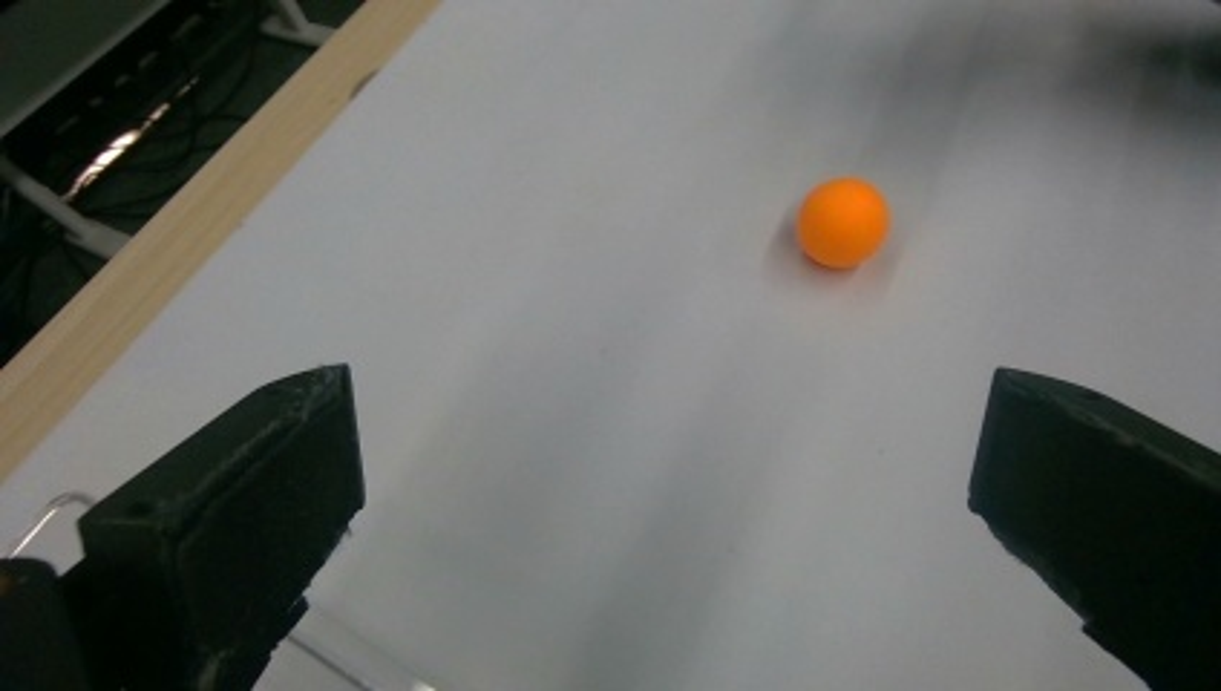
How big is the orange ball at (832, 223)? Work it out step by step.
Physical span: about 3.8 cm
Opposite edges: (799, 223), (888, 223)
Span in the image = 888 - 799 = 89 px
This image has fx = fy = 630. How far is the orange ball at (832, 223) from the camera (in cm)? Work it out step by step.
Depth = focal length * physical span / span in the image = 630 * 3.8 / 89 = 26.9 cm
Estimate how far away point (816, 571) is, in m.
0.237
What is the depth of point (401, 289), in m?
0.333
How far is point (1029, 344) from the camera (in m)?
0.267
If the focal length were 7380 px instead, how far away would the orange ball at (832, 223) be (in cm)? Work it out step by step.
Depth = focal length * physical span / span in the image = 7380 * 3.8 / 89 = 315.1 cm
